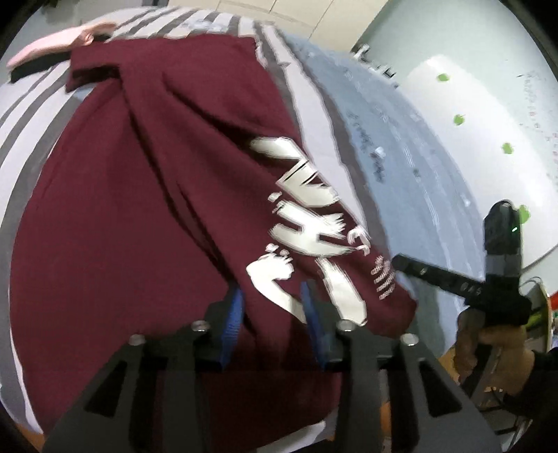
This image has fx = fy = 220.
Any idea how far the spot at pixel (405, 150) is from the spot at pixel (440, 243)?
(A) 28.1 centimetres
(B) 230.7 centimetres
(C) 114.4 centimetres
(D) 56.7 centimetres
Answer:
A
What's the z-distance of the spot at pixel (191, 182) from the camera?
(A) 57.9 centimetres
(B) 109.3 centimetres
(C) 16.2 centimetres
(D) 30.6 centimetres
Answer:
C
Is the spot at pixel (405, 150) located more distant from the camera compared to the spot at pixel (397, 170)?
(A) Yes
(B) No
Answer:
A
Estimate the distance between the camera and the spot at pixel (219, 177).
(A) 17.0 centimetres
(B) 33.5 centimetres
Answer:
A
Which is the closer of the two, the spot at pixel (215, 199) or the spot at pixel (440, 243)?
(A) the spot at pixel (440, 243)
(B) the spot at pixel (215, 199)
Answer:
B
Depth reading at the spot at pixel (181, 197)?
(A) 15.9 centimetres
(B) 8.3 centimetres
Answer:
A
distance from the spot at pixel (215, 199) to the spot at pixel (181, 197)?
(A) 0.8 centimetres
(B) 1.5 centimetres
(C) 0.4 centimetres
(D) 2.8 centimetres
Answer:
D
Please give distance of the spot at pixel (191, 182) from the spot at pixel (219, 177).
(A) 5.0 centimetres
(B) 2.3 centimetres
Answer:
B
